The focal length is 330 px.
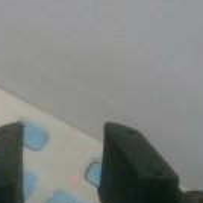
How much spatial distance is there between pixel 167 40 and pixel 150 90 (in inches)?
1.80

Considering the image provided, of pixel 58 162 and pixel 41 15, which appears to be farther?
pixel 41 15

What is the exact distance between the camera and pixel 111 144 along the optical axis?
93mm

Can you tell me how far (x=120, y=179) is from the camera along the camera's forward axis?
86 mm

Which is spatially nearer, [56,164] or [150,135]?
[56,164]

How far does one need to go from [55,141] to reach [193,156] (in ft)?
0.28

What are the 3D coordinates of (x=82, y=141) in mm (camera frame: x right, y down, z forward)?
(-10, 20, 161)

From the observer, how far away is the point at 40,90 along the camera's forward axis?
207 millimetres

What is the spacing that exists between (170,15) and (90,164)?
0.15 meters

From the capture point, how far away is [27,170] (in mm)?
147

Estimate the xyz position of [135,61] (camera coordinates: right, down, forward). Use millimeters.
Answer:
(21, -26, 232)

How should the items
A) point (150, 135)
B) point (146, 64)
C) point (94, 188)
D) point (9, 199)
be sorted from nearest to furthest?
point (9, 199), point (94, 188), point (150, 135), point (146, 64)

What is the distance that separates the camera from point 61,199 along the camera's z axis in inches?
5.62

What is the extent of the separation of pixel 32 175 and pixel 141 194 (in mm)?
84

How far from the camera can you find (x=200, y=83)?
22.9cm

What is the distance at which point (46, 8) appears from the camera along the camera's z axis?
0.25 m

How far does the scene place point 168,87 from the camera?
0.734 ft

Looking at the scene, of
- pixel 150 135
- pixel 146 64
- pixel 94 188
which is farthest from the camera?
pixel 146 64

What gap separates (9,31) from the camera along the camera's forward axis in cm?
23.1

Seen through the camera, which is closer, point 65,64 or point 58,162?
point 58,162

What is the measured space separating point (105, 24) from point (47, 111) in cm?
8.3

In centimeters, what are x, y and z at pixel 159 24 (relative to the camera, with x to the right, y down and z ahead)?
(4.0, -5.4, 25.3)
